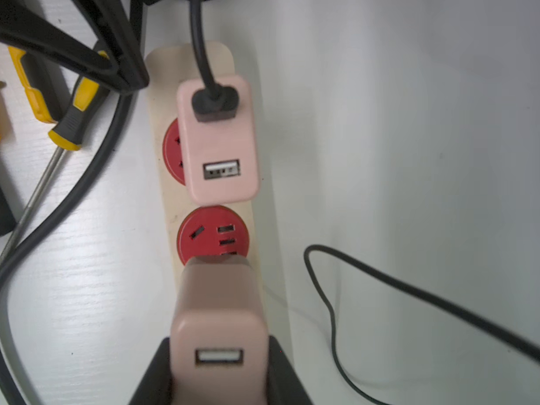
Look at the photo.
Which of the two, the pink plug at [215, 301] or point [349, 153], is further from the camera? Point [349, 153].
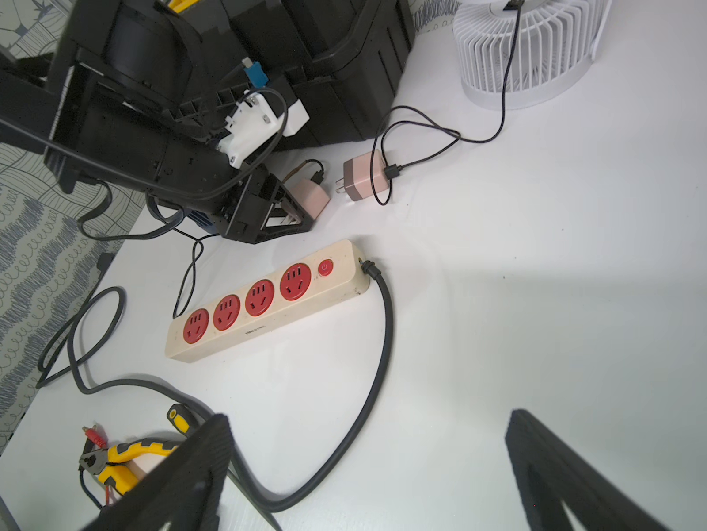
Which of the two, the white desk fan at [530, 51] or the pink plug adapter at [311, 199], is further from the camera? The pink plug adapter.
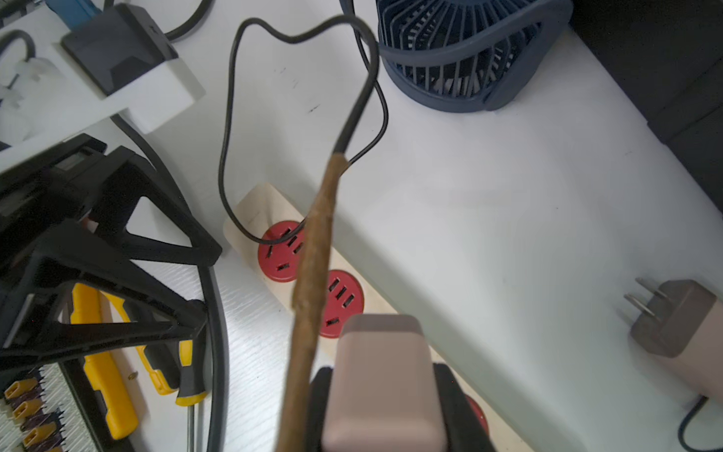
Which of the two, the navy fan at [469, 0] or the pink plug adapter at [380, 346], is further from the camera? The navy fan.
